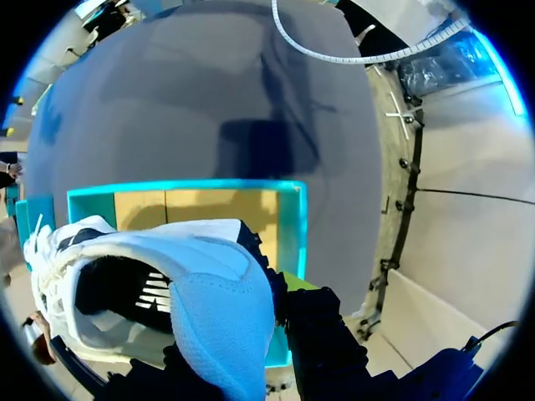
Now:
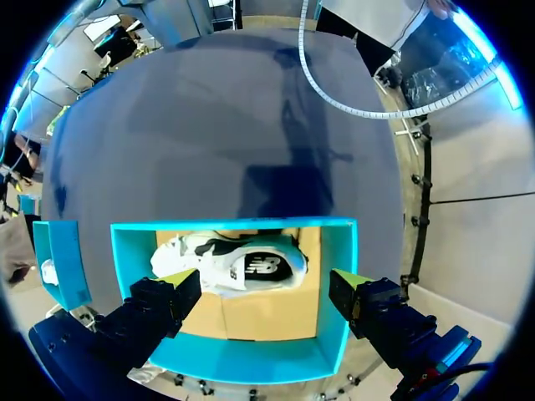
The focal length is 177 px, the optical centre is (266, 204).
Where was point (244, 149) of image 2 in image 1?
[202, 109]
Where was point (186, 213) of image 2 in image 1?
[142, 177]
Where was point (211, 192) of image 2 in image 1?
[166, 154]
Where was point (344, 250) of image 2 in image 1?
[297, 221]
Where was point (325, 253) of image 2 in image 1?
[283, 225]
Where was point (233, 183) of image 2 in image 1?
[188, 144]
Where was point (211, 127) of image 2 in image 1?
[173, 88]
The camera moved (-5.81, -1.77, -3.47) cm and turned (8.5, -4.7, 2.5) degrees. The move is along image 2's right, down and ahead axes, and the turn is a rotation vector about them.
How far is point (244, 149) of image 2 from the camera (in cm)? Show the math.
Match in image 1: (202, 109)
Lens distortion: too large to triangulate
Depth ≈ 35.4 cm
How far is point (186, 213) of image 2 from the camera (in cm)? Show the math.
Match in image 1: (142, 177)
Lens distortion: too large to triangulate
Depth ≈ 34.6 cm
